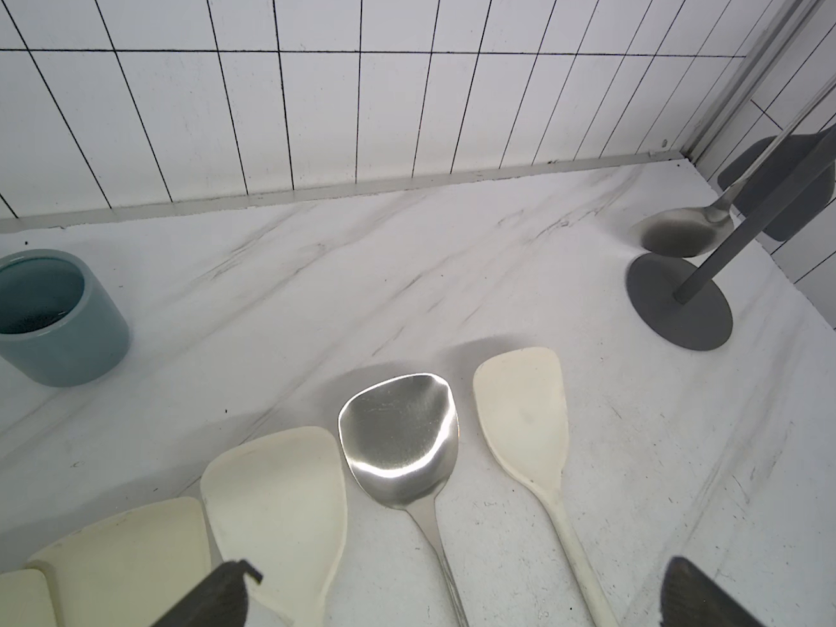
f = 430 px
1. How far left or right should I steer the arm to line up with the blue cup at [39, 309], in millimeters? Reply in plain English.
To line the gripper up with the blue cup at [39, 309], it needs to move 308mm to the left.
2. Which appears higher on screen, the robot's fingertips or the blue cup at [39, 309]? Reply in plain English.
In the photo, the blue cup at [39, 309] appears higher than the robot's fingertips.
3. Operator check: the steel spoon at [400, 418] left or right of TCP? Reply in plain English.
Aligning the TCP with the steel spoon at [400, 418] requires a shift to the left.
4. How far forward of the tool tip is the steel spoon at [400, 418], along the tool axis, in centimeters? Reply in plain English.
Looking down the gripper's axis, the fingertips are behind the steel spoon at [400, 418] by 22.1cm.
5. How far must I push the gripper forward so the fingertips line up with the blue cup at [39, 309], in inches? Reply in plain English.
Ignoring sideways offset, the blue cup at [39, 309] is ahead of the fingertips along the tool axis by 9.6in.
